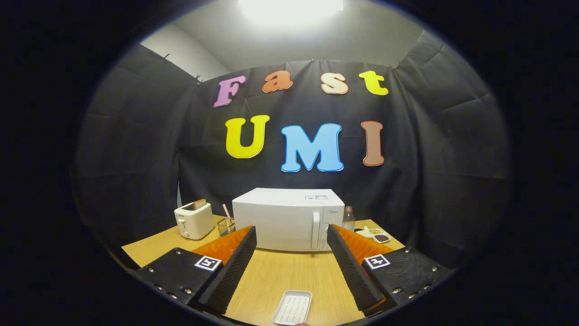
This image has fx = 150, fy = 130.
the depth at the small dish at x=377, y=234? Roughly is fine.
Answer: 0.56 m
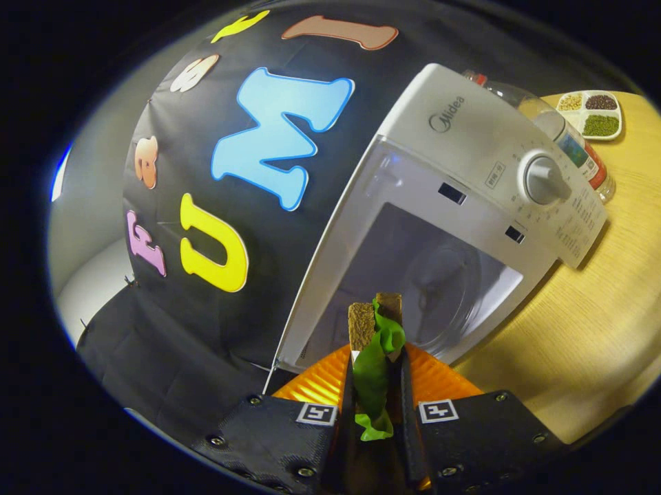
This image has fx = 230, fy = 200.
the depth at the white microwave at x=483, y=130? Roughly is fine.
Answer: 0.09 m
